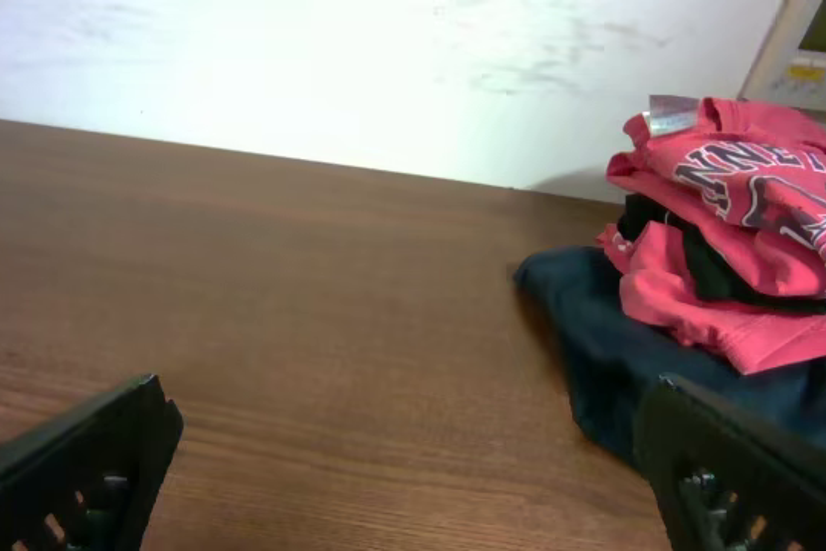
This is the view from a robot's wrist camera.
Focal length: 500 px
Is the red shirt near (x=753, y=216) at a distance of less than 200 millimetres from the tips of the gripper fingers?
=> No.
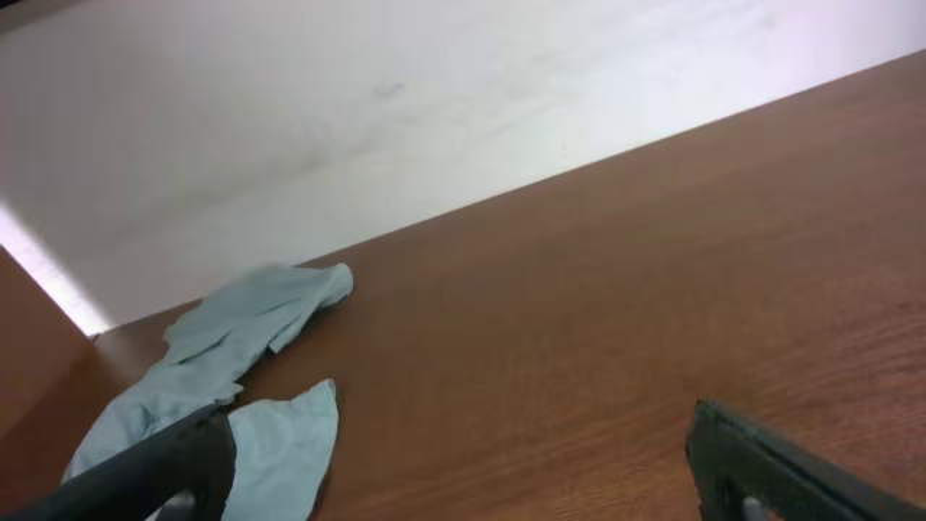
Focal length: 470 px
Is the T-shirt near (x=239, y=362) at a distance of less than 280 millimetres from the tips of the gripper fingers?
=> No.
